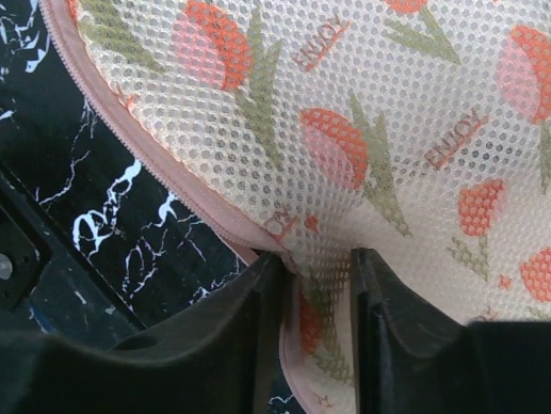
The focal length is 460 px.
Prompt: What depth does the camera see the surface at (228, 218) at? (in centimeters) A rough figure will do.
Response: About 13 centimeters.

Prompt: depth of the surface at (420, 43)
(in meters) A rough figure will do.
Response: About 0.14 meters.

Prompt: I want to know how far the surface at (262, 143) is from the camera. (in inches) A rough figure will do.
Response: About 5 inches.

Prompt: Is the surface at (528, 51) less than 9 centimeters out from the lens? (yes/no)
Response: No.

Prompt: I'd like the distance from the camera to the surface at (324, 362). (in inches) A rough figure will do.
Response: About 6 inches.

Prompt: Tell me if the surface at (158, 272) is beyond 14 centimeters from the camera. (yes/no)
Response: Yes.

